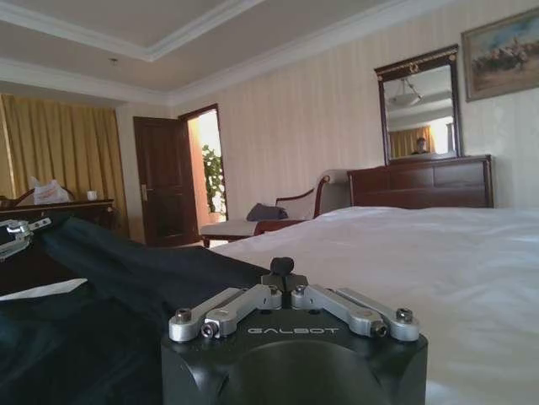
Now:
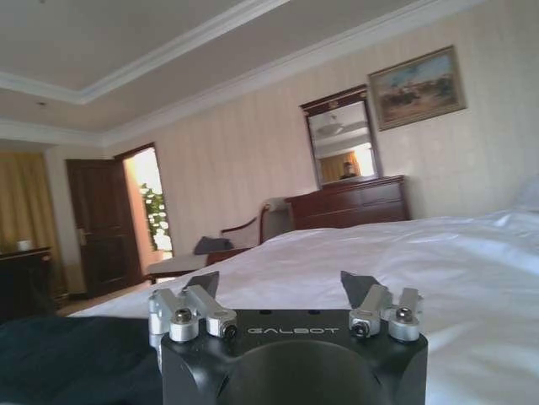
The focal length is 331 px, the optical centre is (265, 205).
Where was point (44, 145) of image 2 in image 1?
[115, 102]
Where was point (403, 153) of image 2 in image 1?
[493, 129]
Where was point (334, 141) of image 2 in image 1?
[409, 113]
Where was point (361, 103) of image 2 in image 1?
[448, 68]
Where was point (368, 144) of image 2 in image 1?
[449, 118]
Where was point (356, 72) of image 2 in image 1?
[447, 29]
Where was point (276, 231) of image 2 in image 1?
[334, 205]
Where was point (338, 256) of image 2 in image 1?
[406, 244]
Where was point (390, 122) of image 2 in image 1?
[481, 92]
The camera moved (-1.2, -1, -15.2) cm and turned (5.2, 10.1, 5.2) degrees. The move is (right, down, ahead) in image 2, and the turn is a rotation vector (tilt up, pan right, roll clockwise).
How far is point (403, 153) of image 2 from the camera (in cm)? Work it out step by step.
Match in image 1: (493, 129)
Lens distortion: small
With the camera's turn undone = (493, 129) rotated by (-5.2, -10.1, -5.2) degrees = (407, 150)
Disparity in x = 407 - 403 = 4 px, too small to triangulate
Estimated depth ≈ 332.2 cm
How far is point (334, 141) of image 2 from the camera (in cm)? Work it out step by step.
Match in image 1: (409, 113)
Lens distortion: small
With the camera's turn undone = (409, 113) rotated by (-5.2, -10.1, -5.2) degrees = (335, 140)
Disparity in x = 335 - 334 = 1 px, too small to triangulate
Estimated depth ≈ 359.3 cm
